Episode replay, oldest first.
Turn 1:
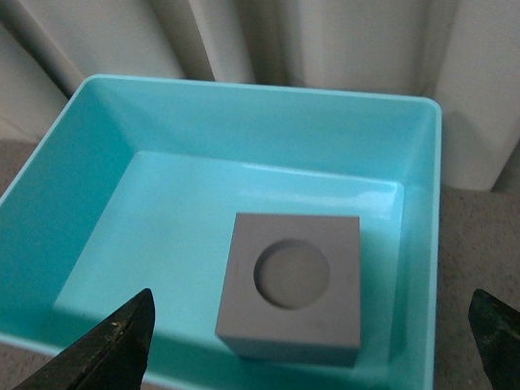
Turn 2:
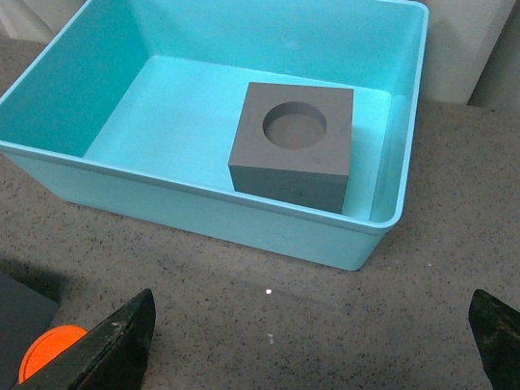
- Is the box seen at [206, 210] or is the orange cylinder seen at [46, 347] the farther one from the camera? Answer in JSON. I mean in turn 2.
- {"answer": "box"}
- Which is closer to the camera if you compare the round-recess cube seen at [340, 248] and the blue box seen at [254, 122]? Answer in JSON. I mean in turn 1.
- {"answer": "round-recess cube"}
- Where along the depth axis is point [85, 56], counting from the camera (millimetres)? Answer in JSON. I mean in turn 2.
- {"answer_mm": 392}
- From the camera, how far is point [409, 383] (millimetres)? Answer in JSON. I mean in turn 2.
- {"answer_mm": 269}
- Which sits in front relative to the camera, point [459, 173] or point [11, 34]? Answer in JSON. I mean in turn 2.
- {"answer": "point [459, 173]"}
